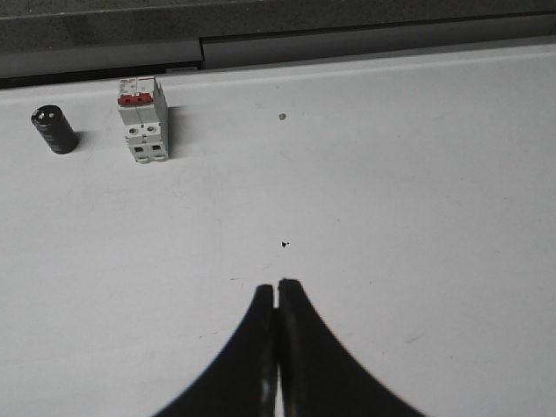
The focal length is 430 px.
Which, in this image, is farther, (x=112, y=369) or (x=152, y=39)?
(x=152, y=39)

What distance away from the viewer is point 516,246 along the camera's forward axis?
412mm

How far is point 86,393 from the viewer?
0.343m

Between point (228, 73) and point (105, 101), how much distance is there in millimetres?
152

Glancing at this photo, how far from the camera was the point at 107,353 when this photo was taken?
36.0 cm

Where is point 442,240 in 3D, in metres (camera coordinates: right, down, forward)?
(0.157, 0.031, 0.416)

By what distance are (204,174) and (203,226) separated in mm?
65

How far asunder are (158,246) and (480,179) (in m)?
0.335

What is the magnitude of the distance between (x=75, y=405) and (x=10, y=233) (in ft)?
0.593

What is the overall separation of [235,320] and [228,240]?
0.078 m

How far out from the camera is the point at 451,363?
1.163ft

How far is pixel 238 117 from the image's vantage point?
50.3cm

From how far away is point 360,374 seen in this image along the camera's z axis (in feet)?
0.238

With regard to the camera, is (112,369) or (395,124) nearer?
(112,369)

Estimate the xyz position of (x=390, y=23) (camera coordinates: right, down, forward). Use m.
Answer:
(0.139, -0.230, 0.536)

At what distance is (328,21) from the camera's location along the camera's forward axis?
19.40 inches

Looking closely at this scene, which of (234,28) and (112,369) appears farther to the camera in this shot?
(234,28)

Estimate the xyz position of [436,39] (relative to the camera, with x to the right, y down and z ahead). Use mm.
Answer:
(206, -220, 565)

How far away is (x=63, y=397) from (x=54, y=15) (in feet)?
1.204

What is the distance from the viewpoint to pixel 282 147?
479 millimetres

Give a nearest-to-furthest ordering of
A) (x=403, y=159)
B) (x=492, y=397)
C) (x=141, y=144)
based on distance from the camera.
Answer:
(x=492, y=397) < (x=141, y=144) < (x=403, y=159)

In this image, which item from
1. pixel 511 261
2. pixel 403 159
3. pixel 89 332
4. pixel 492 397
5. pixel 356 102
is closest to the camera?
pixel 492 397

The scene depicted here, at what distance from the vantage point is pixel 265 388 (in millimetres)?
69
